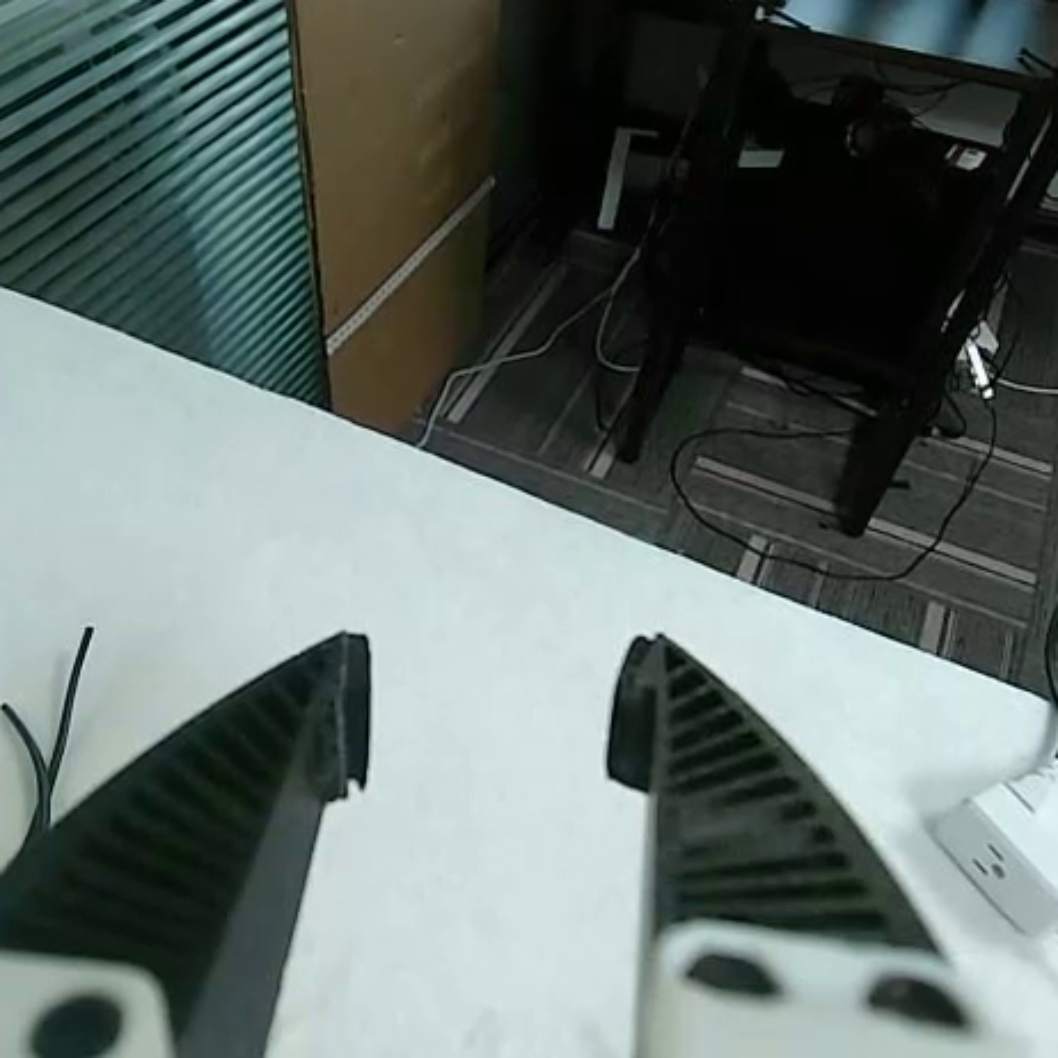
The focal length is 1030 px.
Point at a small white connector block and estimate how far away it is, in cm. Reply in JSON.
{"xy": [992, 834], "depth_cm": 37.3}
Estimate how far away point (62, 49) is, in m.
0.830
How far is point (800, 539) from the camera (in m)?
1.391
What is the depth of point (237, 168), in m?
1.063
